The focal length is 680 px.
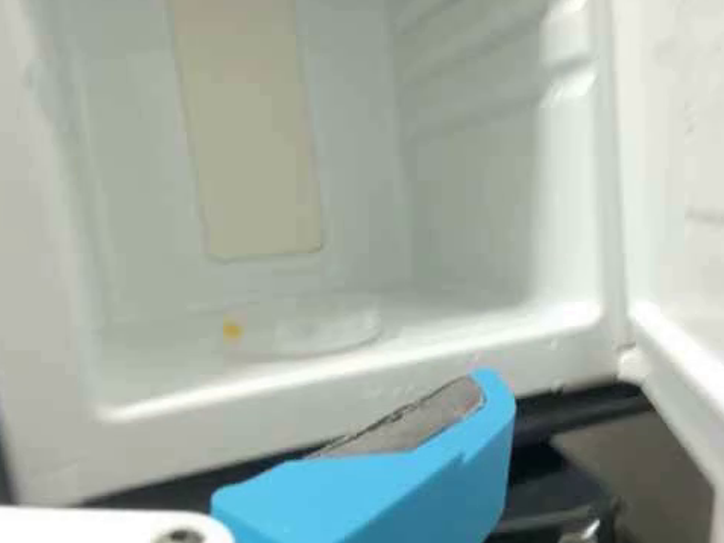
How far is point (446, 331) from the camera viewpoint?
38.5 cm

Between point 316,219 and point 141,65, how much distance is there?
17.9cm

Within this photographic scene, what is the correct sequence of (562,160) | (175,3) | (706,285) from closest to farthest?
(706,285)
(562,160)
(175,3)

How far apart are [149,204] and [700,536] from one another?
46.1cm

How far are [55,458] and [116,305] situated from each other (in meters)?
0.275

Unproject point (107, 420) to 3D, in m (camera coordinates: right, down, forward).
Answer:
(-0.110, 0.065, 0.300)

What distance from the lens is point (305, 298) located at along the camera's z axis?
57.1cm

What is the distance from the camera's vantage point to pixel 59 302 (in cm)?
29.1

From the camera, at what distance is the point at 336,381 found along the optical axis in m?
0.328

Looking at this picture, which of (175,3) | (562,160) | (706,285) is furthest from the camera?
(175,3)

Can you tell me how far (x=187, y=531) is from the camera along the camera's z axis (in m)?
0.069

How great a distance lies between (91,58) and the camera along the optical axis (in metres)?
0.539

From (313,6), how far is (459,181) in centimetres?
19.4

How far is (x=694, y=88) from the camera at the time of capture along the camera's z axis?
28.1cm

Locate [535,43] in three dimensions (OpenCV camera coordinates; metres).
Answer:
(0.102, -0.135, 0.408)

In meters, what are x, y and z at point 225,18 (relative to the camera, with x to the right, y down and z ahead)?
(-0.108, -0.200, 0.561)

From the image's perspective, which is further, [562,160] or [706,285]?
[562,160]

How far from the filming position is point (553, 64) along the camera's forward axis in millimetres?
394

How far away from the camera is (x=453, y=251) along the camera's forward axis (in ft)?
1.802

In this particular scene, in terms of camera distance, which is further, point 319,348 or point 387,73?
point 387,73

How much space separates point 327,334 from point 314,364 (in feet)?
0.083

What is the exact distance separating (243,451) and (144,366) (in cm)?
9.2
